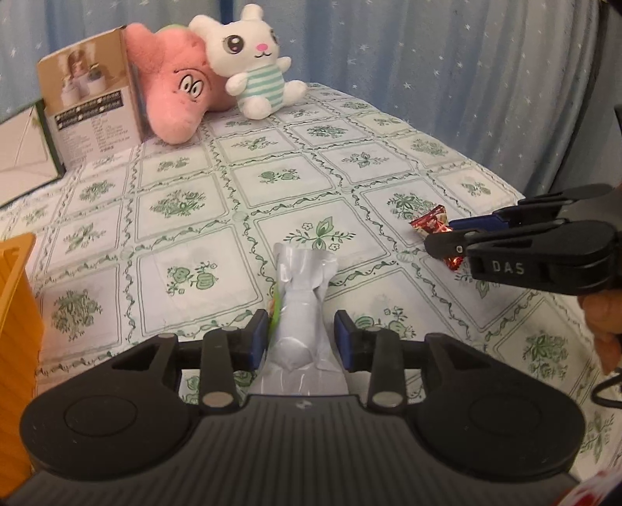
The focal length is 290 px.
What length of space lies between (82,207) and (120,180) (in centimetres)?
5.6

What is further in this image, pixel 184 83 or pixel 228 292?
pixel 184 83

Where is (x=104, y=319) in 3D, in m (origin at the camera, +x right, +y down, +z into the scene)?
(-0.137, 0.050, 0.162)

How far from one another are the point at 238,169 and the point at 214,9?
41.6 cm

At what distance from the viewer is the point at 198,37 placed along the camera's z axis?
0.320m

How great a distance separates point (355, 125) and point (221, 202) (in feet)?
0.769

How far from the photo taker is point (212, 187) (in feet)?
0.865

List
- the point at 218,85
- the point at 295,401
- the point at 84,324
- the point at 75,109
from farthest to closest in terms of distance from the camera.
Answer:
the point at 218,85
the point at 75,109
the point at 84,324
the point at 295,401

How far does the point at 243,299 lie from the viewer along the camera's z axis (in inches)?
7.06

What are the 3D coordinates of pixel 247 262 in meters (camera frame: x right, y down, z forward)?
(-0.039, 0.011, 0.202)

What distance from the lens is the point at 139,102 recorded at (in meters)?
0.332

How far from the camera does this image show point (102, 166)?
12.38 inches

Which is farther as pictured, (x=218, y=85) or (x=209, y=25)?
(x=218, y=85)

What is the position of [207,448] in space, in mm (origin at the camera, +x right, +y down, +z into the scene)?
(-19, 39, 44)

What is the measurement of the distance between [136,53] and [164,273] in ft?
1.059

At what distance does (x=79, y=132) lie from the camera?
294 mm

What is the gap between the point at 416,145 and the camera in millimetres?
338

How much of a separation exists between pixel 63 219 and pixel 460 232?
371 millimetres

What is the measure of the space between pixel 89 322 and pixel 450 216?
31.1 centimetres

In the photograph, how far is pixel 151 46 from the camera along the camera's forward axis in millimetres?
288

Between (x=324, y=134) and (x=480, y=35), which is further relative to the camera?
(x=480, y=35)

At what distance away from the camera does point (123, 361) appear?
2.82 inches

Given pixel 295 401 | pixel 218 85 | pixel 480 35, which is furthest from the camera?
pixel 480 35
